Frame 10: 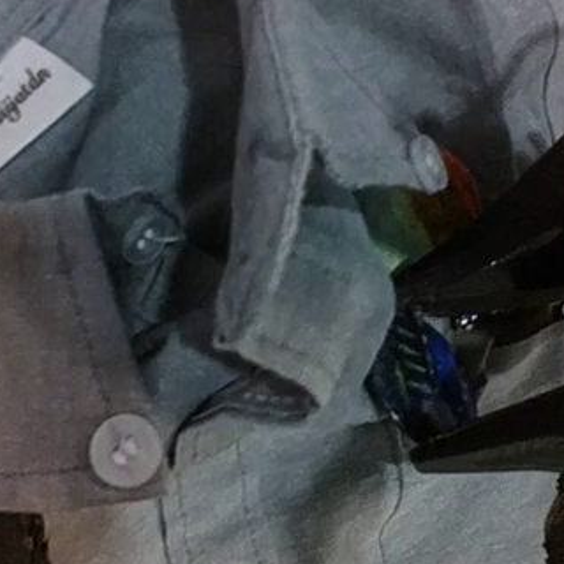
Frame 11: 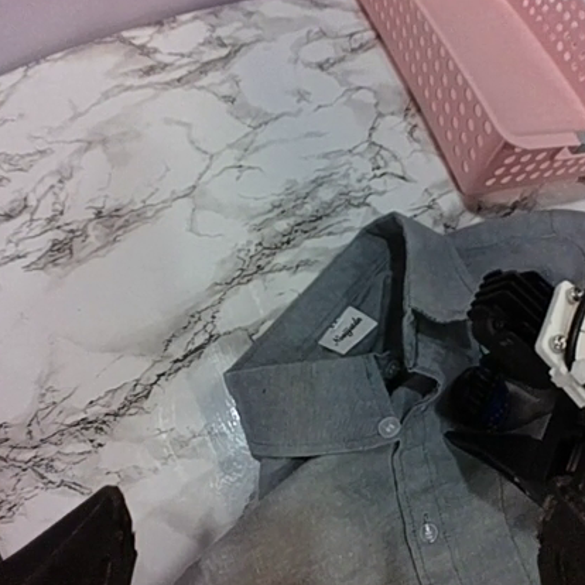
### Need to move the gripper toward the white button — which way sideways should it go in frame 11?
right

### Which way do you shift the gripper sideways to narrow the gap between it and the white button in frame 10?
left

